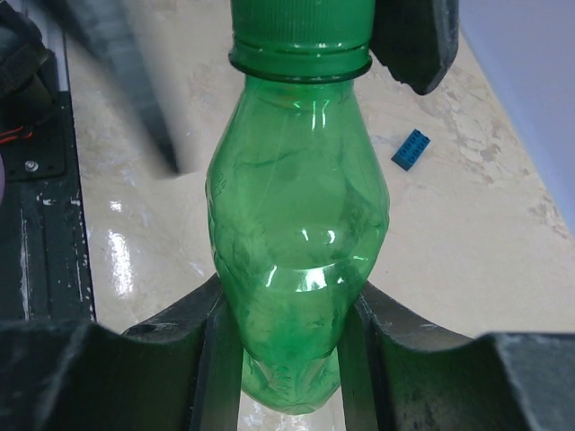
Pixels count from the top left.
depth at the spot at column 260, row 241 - 8.7 centimetres
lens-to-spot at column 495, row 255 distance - 52.4 centimetres
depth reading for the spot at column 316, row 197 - 8.5 centimetres
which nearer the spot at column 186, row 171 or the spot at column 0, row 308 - the spot at column 0, row 308
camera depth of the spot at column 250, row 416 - 38.7 centimetres
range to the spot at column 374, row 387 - 7.6 centimetres
